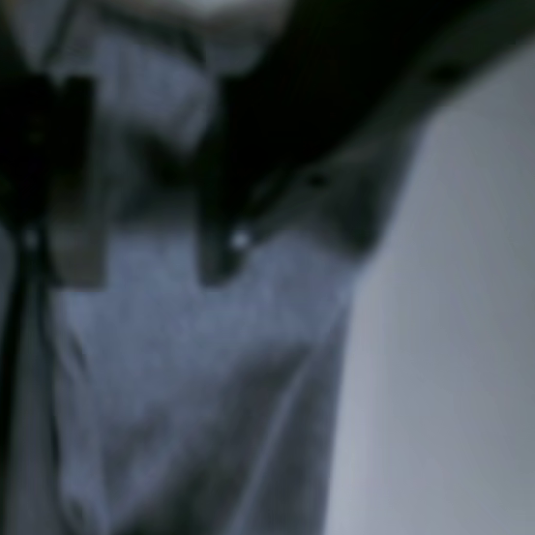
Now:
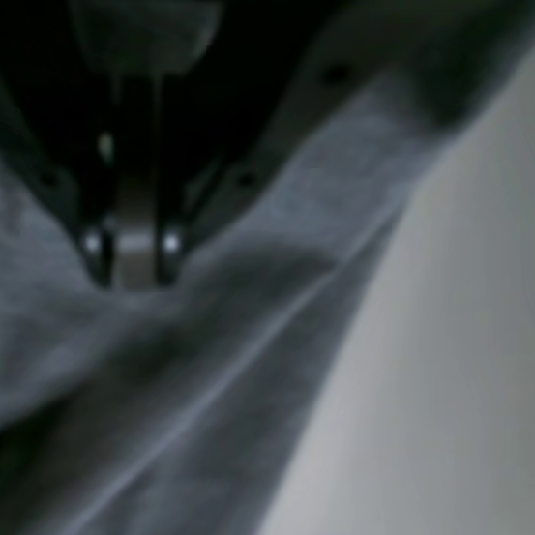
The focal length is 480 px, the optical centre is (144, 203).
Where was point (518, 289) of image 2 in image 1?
[446, 319]
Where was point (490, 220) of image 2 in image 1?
[410, 271]
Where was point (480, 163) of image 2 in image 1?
[389, 231]
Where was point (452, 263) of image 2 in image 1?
[394, 311]
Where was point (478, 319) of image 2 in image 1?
[426, 349]
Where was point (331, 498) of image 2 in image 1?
[363, 528]
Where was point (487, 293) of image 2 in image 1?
[425, 328]
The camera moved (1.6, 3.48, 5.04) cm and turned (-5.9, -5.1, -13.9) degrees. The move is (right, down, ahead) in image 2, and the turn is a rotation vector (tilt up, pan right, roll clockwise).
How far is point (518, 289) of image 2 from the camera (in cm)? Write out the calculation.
In image 1: (446, 319)
Lens distortion: too large to triangulate
Depth by eye ≈ 18.5 cm
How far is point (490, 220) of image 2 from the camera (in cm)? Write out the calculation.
In image 1: (410, 271)
Lens distortion: too large to triangulate
Depth by eye ≈ 18.4 cm
